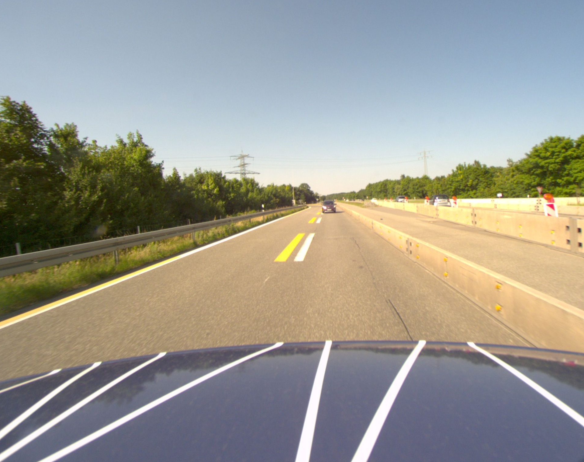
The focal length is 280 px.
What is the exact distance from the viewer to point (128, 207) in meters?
12.8

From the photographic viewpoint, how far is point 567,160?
101 ft

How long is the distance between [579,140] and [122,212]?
48.3 metres

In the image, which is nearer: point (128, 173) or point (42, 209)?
point (42, 209)

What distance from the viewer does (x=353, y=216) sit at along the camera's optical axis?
22065mm

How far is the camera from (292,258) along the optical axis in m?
8.20

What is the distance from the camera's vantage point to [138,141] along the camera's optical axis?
62.1 feet

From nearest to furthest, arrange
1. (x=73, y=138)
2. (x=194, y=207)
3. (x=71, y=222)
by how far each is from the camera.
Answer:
(x=71, y=222) < (x=73, y=138) < (x=194, y=207)

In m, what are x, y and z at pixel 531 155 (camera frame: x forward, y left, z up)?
(34.09, -34.00, 10.59)

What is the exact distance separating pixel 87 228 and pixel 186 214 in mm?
8824

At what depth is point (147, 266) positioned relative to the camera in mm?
8249

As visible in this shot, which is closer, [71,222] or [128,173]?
[71,222]

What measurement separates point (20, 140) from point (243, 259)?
9561 millimetres

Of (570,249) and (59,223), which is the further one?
(59,223)

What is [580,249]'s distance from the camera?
5681mm

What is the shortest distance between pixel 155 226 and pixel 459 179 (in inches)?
2192

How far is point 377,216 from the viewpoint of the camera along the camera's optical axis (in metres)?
23.2

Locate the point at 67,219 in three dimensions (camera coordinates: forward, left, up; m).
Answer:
(9.59, 6.79, 0.43)

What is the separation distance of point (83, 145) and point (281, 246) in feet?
33.9

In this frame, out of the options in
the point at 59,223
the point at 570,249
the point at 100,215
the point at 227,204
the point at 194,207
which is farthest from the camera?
the point at 227,204

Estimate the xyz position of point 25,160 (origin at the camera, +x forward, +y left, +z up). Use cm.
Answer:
(1182, 995, 276)

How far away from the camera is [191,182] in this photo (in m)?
27.3

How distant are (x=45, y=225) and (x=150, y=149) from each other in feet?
23.7
